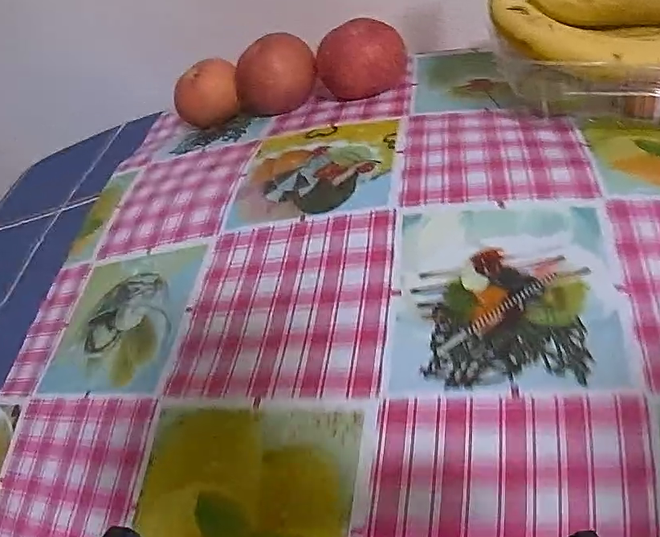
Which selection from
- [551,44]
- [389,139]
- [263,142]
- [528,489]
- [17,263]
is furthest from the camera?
[17,263]

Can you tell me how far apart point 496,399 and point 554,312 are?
0.06 meters

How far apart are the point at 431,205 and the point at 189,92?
11.14 inches

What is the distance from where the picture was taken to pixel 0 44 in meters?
0.51

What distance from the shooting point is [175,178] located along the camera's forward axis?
0.41 m

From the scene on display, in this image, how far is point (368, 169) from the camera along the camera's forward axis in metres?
0.33

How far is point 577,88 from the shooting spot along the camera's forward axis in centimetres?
29.5

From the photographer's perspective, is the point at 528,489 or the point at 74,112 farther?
the point at 74,112

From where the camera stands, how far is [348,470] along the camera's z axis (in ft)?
0.65

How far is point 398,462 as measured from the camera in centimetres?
19.4

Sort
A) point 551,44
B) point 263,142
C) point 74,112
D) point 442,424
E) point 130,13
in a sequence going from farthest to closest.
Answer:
point 74,112, point 130,13, point 263,142, point 551,44, point 442,424

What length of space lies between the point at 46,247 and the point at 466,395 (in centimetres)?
41.7

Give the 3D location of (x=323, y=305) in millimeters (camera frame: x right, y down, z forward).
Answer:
(-4, 20, 267)

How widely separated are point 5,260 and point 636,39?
60.6 cm

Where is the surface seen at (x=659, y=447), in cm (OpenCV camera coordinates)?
(13.8, 6.7, 16.2)

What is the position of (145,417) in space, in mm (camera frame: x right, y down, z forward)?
(-102, 78, 249)

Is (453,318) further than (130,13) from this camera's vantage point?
No

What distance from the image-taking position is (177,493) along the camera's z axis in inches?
8.37

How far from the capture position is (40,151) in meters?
0.63

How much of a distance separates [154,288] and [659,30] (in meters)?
0.42

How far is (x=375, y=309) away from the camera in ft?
0.83

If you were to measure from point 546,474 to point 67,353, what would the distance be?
309mm

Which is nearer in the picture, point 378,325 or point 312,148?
point 378,325
